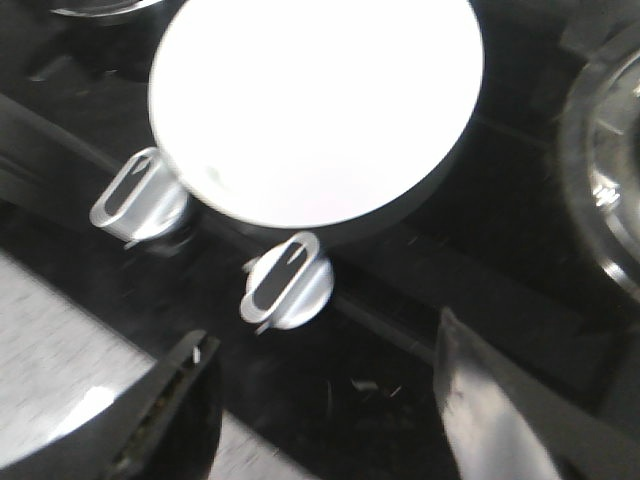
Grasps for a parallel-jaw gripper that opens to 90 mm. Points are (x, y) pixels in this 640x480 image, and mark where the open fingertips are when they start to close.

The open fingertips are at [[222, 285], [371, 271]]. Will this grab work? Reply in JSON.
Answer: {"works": true}

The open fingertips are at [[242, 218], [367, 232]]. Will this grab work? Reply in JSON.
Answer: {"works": false, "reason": "slips"}

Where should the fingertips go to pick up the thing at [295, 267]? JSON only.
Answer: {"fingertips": [[248, 343], [339, 236]]}

